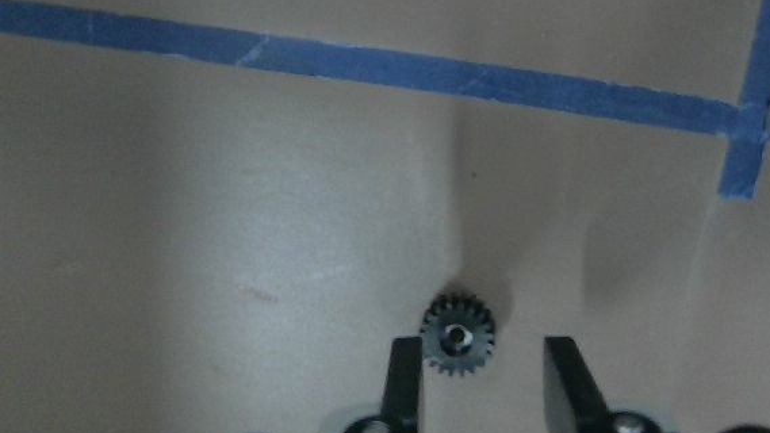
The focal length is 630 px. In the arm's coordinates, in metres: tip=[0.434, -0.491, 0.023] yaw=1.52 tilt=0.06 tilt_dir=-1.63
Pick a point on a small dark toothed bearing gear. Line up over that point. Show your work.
Small dark toothed bearing gear: at (458, 328)
Going straight down, the gripper lands at: (481, 335)
Error right in the picture: about -0.007 m
Error up in the picture: about 0.002 m
Picture right, in the arm's axes = (cos(yaw), sin(yaw)) = (cos(1.52), sin(1.52)) = (0.051, 0.999)
Picture up, in the arm's axes = (-sin(yaw), cos(yaw)) = (-0.999, 0.051)
Move = error right * picture right + error up * picture up = -0.007 * (0.051, 0.999) + 0.002 * (-0.999, 0.051) = (-0.002, -0.007) m
Goal = tip + move = (0.434, -0.491) + (-0.002, -0.007) = (0.432, -0.498) m
Length of the move = sqrt((-0.002)^2 + (-0.007)^2) = 0.007 m
Lined up before the move (within 0.02 m)? 0.007 < 0.02, so yes
